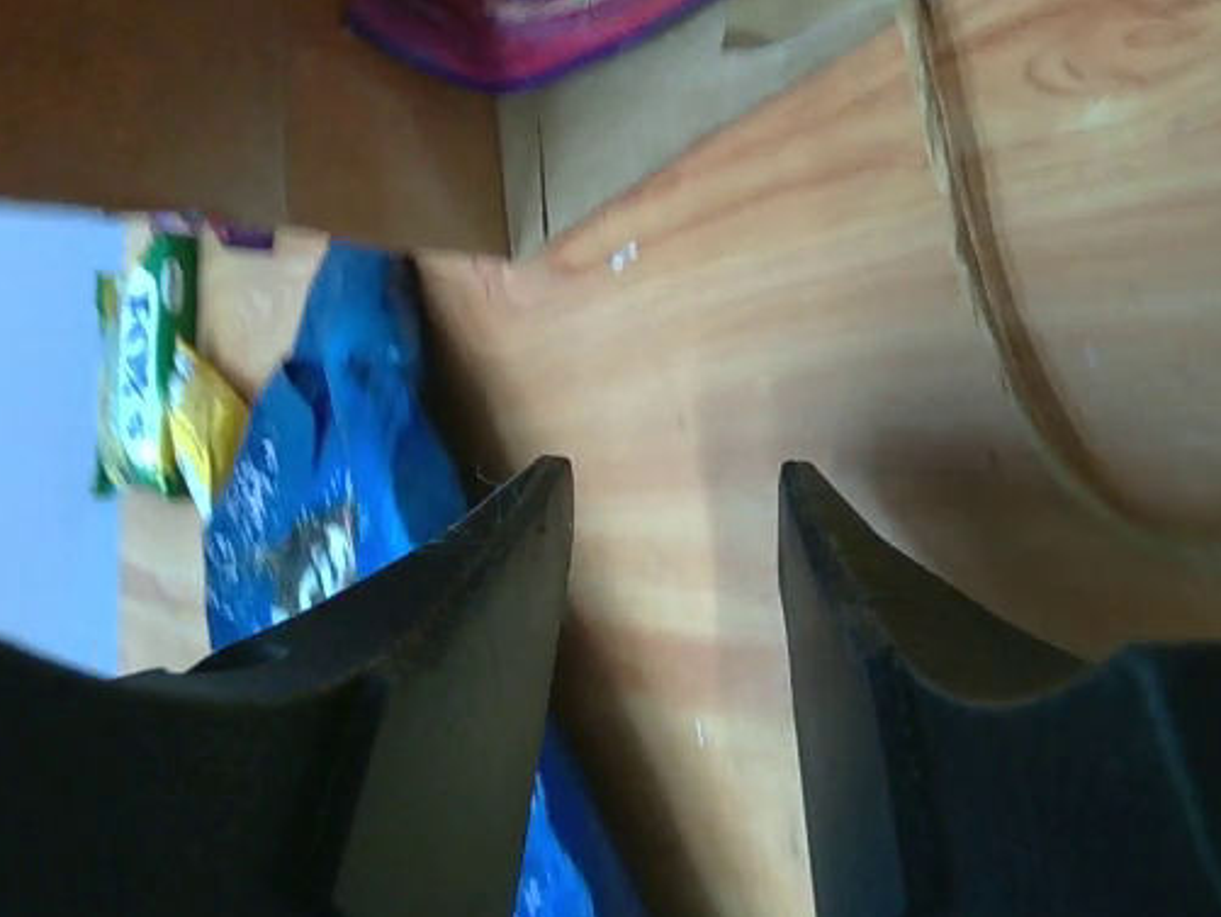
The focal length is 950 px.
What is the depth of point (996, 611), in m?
0.13
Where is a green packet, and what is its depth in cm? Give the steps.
Location: (149, 307)
Opposite edges: (145, 246), (145, 487)
Size in the image = 487 − 246 = 241 px
Real size ≈ 12.4 cm
Distance from the camera = focal length × real size ÷ size in the image = 950 × 12.4 ÷ 241 = 48.9 cm
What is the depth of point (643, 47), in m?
0.20
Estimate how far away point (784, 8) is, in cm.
17.1
